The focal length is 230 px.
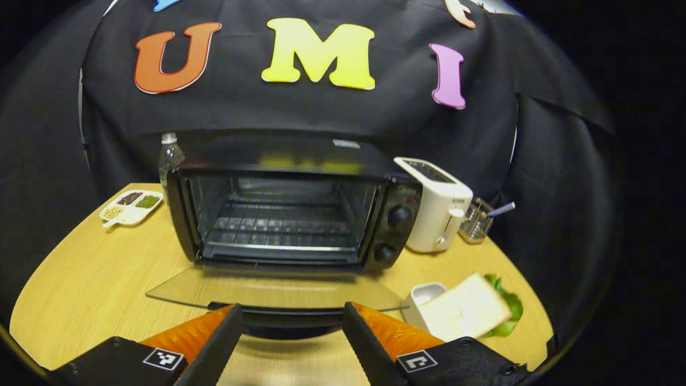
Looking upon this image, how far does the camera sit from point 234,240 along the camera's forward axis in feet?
0.973

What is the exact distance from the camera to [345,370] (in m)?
0.177

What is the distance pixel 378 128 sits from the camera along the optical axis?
0.654 m

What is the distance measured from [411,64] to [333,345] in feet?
2.698

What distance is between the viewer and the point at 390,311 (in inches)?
10.68

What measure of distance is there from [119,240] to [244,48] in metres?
0.632

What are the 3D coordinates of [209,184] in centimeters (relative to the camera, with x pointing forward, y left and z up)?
(29.5, 19.9, 1.9)

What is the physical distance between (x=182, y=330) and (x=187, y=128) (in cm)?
63.1

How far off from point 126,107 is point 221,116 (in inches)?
13.61

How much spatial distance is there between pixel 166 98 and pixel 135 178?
12.88 inches

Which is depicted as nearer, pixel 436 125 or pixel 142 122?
pixel 142 122

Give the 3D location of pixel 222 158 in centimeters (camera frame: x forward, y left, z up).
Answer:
(24.8, 14.6, 5.3)

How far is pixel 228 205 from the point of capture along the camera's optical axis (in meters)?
0.372

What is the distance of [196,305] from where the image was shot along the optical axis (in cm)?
21.3

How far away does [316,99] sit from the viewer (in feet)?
1.899

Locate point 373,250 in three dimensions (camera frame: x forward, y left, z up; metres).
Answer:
(0.301, -0.045, -0.089)

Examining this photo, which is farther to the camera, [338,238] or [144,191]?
[144,191]

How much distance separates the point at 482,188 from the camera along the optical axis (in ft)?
2.633

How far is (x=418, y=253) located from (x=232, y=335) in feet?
1.239

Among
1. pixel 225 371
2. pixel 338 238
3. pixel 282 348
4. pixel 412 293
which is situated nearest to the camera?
pixel 225 371

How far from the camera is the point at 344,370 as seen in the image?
6.96 inches

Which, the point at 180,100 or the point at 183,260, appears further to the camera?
the point at 180,100

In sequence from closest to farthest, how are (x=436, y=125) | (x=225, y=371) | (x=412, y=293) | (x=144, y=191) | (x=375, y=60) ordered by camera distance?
(x=225, y=371) < (x=412, y=293) < (x=144, y=191) < (x=375, y=60) < (x=436, y=125)
